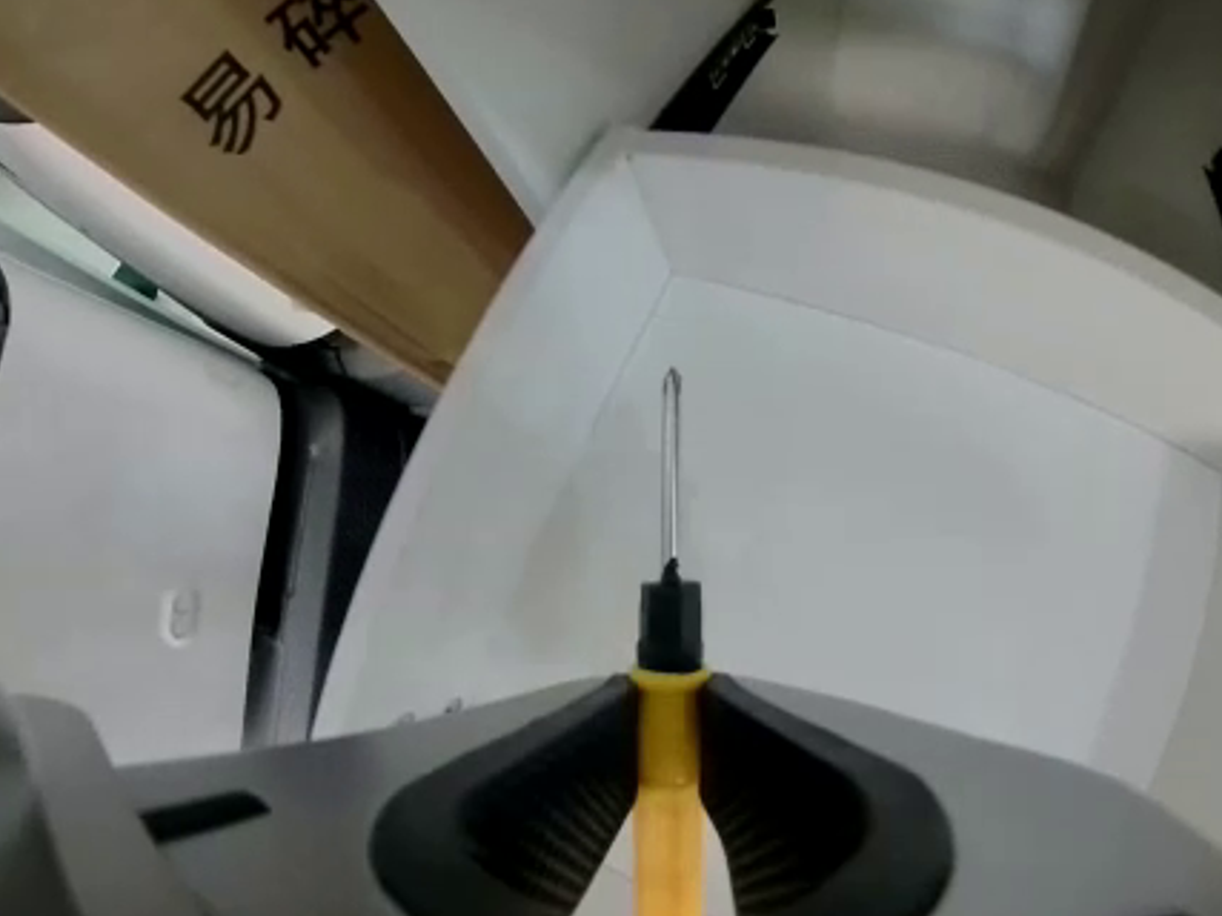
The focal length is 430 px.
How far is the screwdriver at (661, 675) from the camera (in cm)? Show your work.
True size: about 1.9 cm
Edges: (633, 675), (708, 675)
Apparent size = 708 - 633 = 75 px
Depth = focal length * true size / apparent size = 430 * 1.9 / 75 = 10.9 cm
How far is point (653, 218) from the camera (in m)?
0.17
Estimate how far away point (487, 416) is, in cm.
14.6
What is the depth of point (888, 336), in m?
0.17
